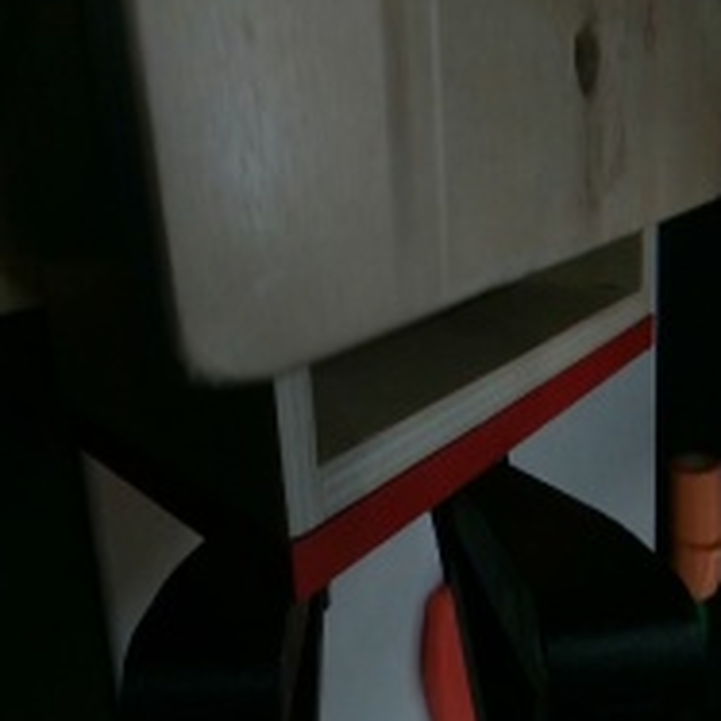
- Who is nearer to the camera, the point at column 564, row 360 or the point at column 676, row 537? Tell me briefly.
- The point at column 564, row 360 is closer to the camera.
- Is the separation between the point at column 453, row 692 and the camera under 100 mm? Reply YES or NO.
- NO
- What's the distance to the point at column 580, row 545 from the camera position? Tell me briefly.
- Estimated at 86 mm.
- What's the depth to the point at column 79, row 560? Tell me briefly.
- Depth: 160 mm.
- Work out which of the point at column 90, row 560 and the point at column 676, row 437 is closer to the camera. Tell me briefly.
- The point at column 90, row 560 is in front.
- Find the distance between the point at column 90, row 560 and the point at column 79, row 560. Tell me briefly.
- That's roughly 3 mm.
